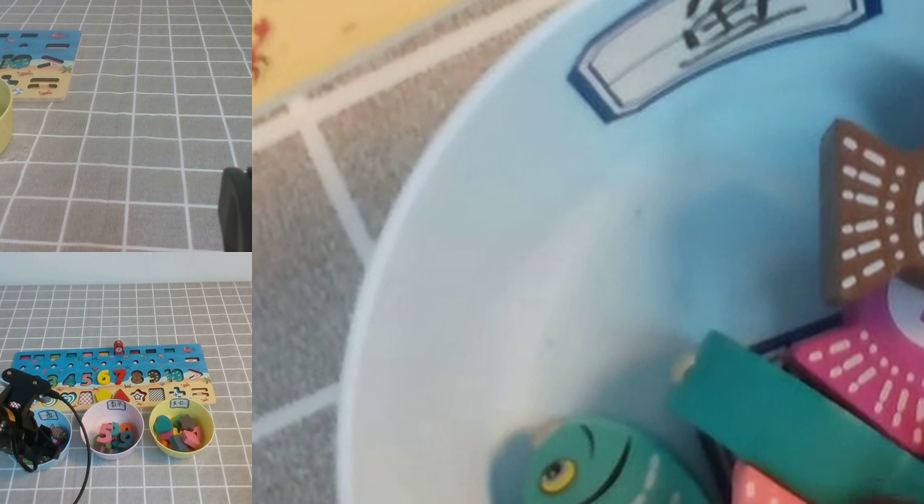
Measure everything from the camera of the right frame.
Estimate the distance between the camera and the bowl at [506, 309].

16.1 centimetres from the camera.

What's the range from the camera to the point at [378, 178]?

17.5 centimetres.

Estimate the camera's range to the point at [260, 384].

Close to 17.3 centimetres.

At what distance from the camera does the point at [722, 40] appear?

The camera is 14.8 centimetres from the point at [722, 40].

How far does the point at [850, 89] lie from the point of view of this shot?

Close to 16.1 centimetres.

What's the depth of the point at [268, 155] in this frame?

Estimated at 17.6 centimetres.

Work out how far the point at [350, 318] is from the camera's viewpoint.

It's about 17.3 centimetres away.

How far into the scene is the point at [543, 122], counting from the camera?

The camera is 14.2 centimetres from the point at [543, 122].

